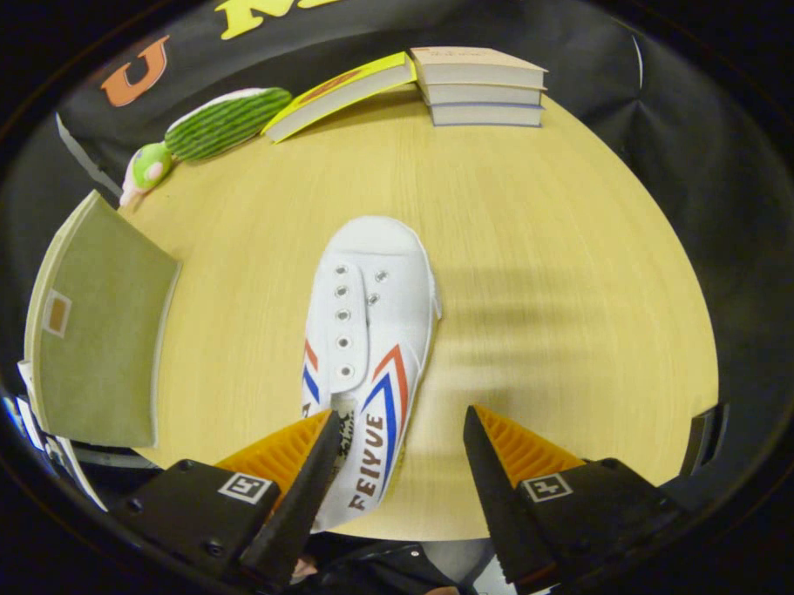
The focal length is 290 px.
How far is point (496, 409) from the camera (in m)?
0.180
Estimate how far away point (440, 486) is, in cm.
16.4
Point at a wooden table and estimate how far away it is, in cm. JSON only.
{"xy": [552, 273], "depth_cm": 21.1}
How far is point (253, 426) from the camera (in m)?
0.201
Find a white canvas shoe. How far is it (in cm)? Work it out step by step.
Pixel: (370, 334)
Opposite edges: (303, 364), (420, 385)
Span in the image = √((420 − 303)² + (385 − 364)²) = 119 px
Real span ≈ 7.1 cm
Distance = focal length × real span ÷ span in the image = 290 × 7.1 ÷ 119 = 17.3 cm
